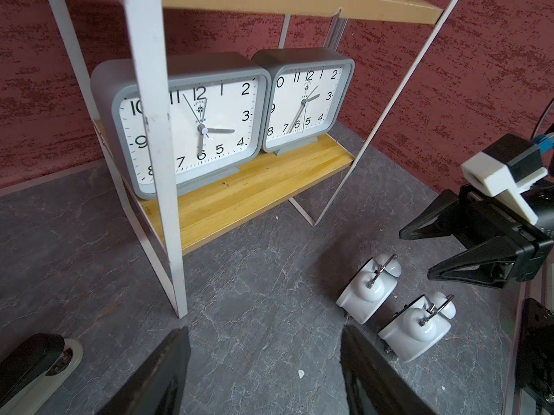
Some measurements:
- Let me know the depth of point <225, 210>.
A) 9cm
B) 6cm
C) 15cm
D) 24cm
- D)
- Camera distance of point <323, 228>?
A) 15cm
B) 22cm
C) 48cm
D) 32cm
- C)
- Can you tell how far point <61, 250> is from the camera?
A) 18cm
B) 31cm
- B)
- Say the depth of point <248, 176>.
A) 4cm
B) 14cm
C) 27cm
D) 7cm
- C)
- please estimate depth for point <148, 108>
A) 5cm
B) 9cm
- B)
